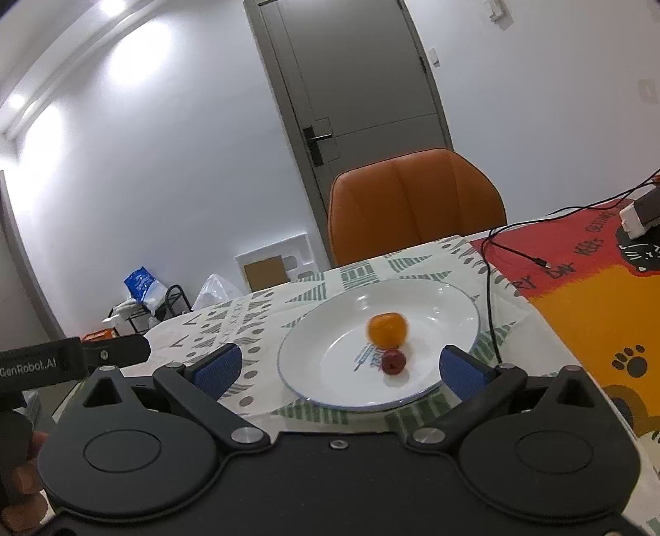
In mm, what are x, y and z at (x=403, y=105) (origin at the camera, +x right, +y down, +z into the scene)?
(409, -920, 1538)

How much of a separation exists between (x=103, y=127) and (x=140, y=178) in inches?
20.89

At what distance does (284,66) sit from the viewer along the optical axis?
1.467 metres

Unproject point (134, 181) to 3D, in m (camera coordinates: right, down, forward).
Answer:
(-1.288, -0.571, 1.682)

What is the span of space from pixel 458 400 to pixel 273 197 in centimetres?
165.3

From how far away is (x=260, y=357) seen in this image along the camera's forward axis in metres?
0.384

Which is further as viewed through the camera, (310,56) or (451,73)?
(310,56)

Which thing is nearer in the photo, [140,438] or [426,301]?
[140,438]

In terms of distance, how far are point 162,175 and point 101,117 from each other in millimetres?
729

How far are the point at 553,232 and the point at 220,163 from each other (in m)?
1.694

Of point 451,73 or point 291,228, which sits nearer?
point 451,73

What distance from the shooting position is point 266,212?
176.6cm

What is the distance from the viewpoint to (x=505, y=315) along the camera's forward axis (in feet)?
0.943

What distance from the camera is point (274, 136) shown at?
1.615 m

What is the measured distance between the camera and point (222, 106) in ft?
5.063

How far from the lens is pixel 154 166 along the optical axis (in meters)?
1.654

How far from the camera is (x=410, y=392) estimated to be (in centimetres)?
25.1

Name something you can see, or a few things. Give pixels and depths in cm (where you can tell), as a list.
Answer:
- white plate (434,313): 32.6 cm
- small dark red fruit (393,362): 27.4 cm
- black cable (490,272)
